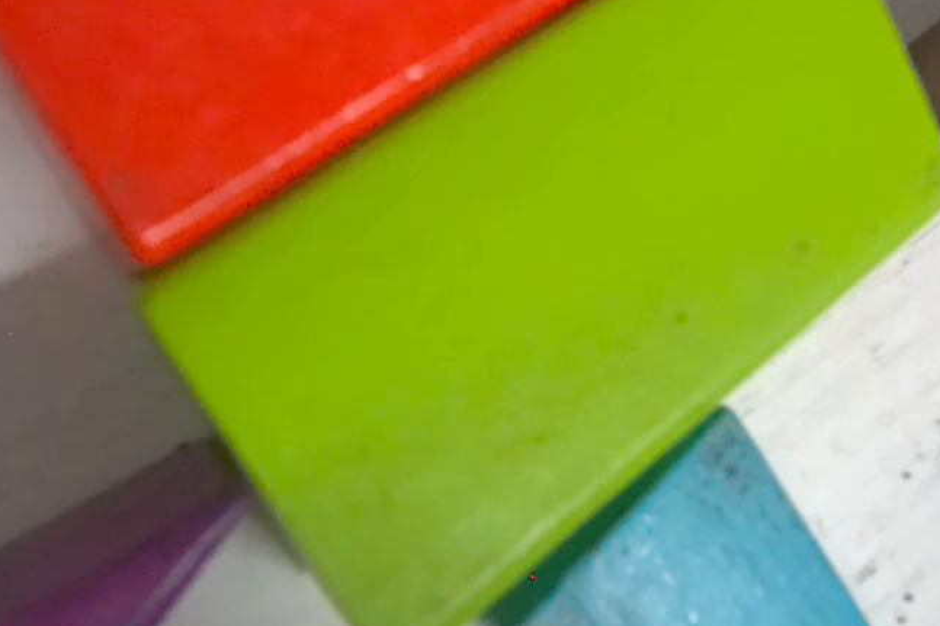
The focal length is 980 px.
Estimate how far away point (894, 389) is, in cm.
12.0
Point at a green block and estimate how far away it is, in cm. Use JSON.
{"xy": [485, 315], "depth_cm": 6.7}
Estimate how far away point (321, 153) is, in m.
0.063
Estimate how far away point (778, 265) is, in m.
0.077
